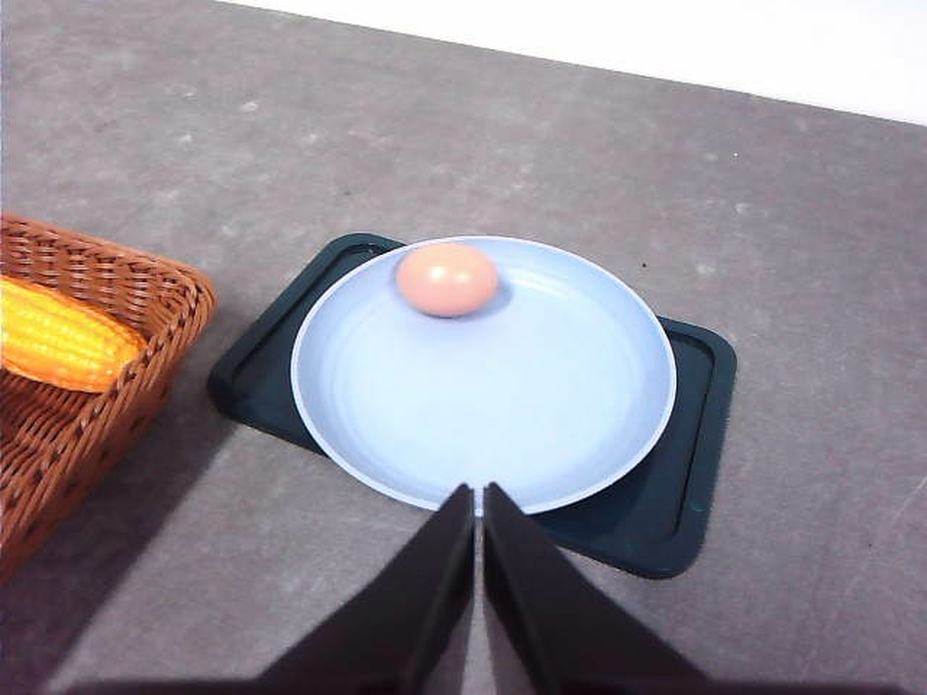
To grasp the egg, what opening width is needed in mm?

about 57 millimeters

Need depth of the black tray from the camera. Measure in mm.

about 308 millimeters

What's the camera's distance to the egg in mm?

about 362 millimeters

